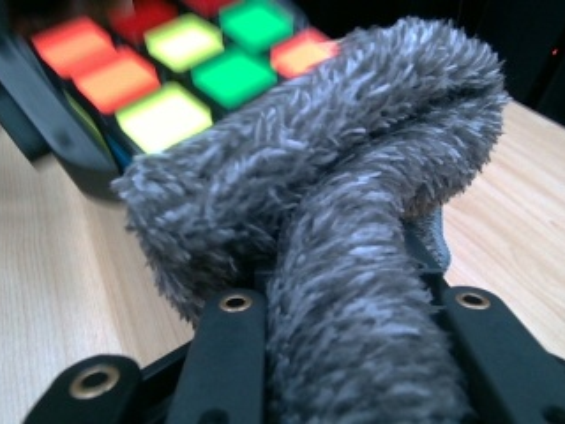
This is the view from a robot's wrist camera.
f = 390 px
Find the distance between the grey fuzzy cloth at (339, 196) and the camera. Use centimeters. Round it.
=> Roughly 8 centimeters
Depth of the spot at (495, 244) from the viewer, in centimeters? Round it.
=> Roughly 29 centimeters
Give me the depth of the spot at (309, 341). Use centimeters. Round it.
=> Roughly 6 centimeters
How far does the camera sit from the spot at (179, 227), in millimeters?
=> Roughly 83 millimeters
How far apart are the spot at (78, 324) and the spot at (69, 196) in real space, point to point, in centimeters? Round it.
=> Roughly 11 centimeters
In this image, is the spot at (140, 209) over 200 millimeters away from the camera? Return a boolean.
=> False
